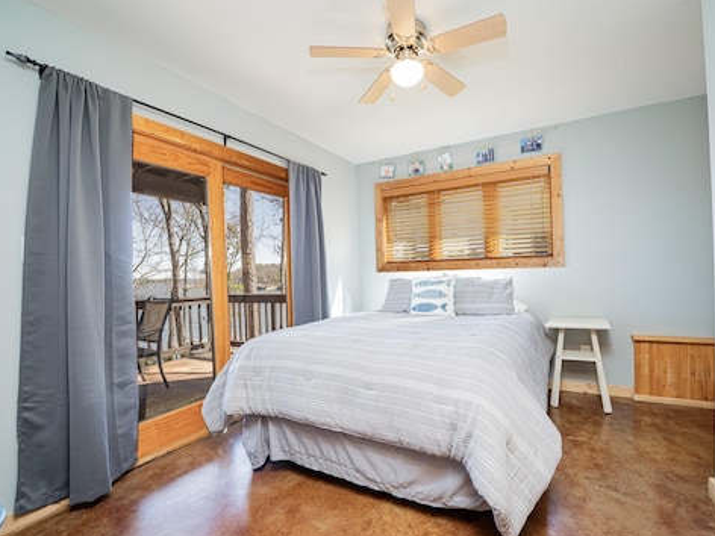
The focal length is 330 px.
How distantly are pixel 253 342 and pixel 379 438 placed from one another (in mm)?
956

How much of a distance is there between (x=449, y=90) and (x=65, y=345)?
2.48m

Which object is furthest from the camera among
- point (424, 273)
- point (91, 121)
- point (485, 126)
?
point (424, 273)

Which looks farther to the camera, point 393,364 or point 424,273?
point 424,273

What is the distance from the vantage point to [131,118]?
215cm

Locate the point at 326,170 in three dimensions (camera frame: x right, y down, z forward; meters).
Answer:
(-0.29, -1.06, 3.73)

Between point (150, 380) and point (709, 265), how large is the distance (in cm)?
427

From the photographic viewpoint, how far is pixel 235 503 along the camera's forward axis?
169 cm

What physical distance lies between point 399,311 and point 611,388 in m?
1.98

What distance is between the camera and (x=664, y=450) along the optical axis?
68.2 inches

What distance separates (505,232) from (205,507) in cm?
306

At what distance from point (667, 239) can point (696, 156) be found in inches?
26.9

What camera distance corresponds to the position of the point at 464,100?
2.59 meters

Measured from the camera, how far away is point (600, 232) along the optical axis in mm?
2717

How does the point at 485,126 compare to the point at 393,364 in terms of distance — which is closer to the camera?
the point at 393,364

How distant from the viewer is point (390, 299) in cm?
322

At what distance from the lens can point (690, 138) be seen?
2379 millimetres

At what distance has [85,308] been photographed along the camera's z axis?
1.85 meters

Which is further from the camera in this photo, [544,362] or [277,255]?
[277,255]

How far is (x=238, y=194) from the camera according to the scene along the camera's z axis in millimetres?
2906

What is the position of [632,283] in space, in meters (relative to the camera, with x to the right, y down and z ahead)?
(2.39, 0.14, 2.59)

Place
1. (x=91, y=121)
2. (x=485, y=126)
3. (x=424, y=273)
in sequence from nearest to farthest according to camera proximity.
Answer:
(x=91, y=121), (x=485, y=126), (x=424, y=273)

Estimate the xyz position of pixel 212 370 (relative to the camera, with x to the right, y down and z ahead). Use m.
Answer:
(-1.05, 0.77, 2.66)
